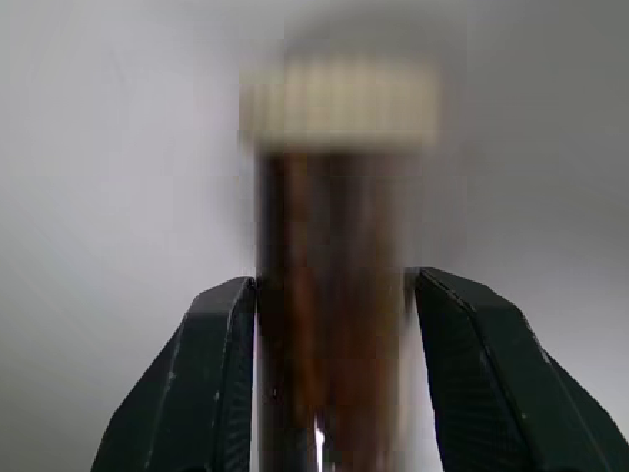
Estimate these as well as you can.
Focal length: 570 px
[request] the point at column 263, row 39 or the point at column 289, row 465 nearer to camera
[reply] the point at column 289, row 465
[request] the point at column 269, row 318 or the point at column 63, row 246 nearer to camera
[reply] the point at column 269, row 318
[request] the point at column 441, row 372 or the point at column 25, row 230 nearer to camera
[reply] the point at column 441, row 372
